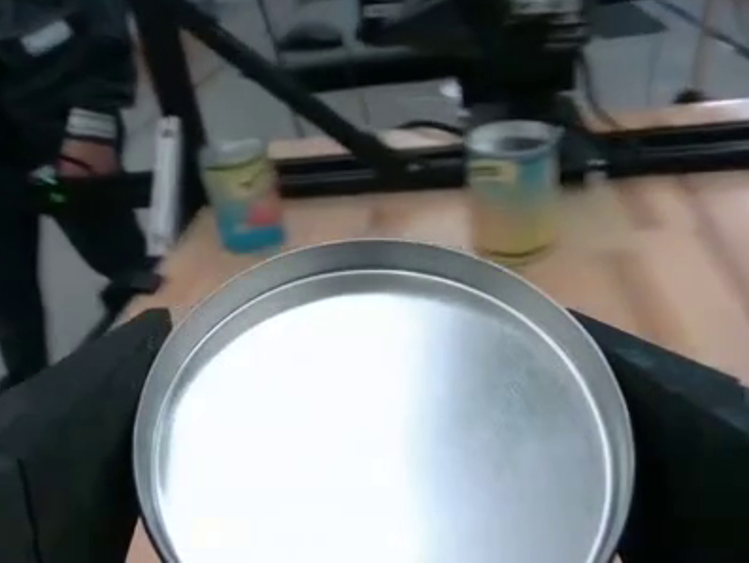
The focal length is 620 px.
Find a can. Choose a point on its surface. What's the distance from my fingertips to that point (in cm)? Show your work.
Where the fingertips would meet: pixel (368, 331), depth ~ 10.9 cm
Can: pixel (510, 146), depth ~ 46.3 cm
Ahead = object depth - fingertip depth = 46.3 - 10.9 = 35.4 cm
Right of the fingertips ~ 14.2 cm
Down from the fingertips ~ -7.9 cm
Straight-line distance = sqrt(ahead**2 + right**2 + down**2) = sqrt(35.4**2 + 14.2**2 + (-7.9)**2) = 39.0 cm
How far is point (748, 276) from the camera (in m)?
0.431
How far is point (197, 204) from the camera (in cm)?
68.9
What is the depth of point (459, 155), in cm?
66.1
